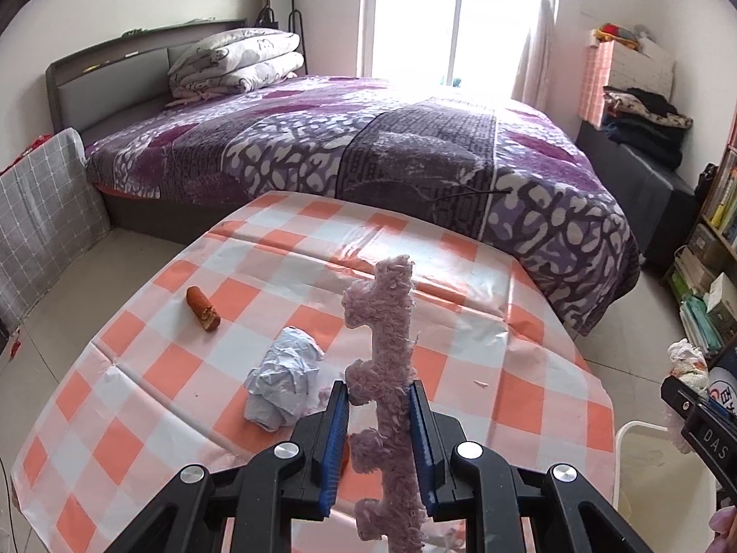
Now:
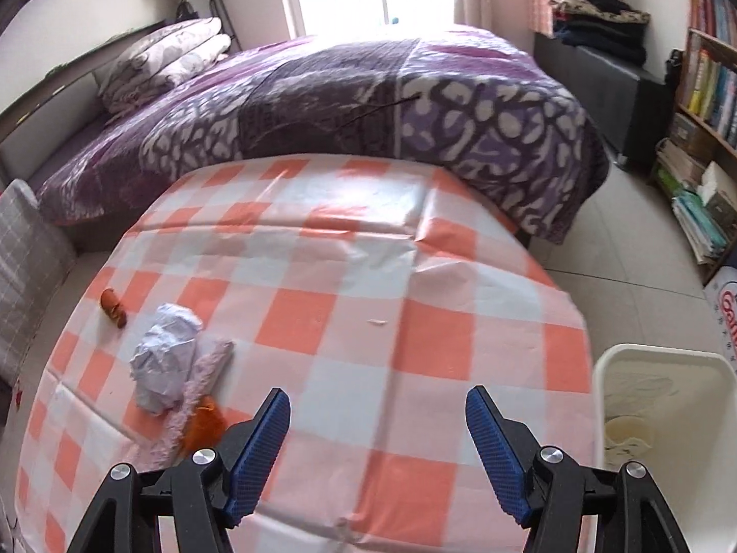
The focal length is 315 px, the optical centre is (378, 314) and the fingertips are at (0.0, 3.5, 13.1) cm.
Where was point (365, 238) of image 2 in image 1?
[469, 313]
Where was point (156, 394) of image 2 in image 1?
[285, 412]
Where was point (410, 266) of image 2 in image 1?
[505, 345]
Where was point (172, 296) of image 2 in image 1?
[278, 317]
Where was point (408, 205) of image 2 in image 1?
[499, 291]
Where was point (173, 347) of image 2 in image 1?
[307, 372]
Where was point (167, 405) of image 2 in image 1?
[287, 423]
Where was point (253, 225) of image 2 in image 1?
[367, 274]
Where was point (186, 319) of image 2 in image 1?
[315, 347]
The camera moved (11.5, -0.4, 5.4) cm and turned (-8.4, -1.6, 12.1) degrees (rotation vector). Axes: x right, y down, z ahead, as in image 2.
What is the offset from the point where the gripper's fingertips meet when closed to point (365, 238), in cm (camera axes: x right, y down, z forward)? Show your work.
Match in image 1: (469, 313)
Lens distortion: small
Without the rotation = (469, 313) rotated by (8.4, 1.6, -12.1) degrees = (473, 246)
Parallax in x = 473 - 365 = 108 px
Pixels from centre = 473 - 378 = 95 px
Depth = (focal length * move right - pixels from centre * move ahead) / parallax = (315 * 11.5 - 95 * 5.4) / 108 = (3622.5 - 513) / 108 = 3109.5 / 108 = 28.8 cm
Right of the camera ≈ -1.2 cm
Down from the camera ≈ -7.1 cm
Offset = (right, down, depth) - fingertips = (-1.2, -7.1, 28.8) - (0.0, 3.5, 13.1) = (-1.2, -10.6, 15.7) cm
Between the fingers? no
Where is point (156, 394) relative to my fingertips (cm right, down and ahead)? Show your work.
Match in image 1: (285, 412)
Lens distortion: too large to triangulate
Estimated depth ≈ 19.0 cm
Right of the camera ≈ -16.9 cm
Down from the camera ≈ 6.1 cm
Offset = (right, down, depth) - fingertips = (-16.9, 6.1, 19.0) - (0.0, 3.5, 13.1) = (-16.9, 2.6, 5.9) cm
Between the fingers? no
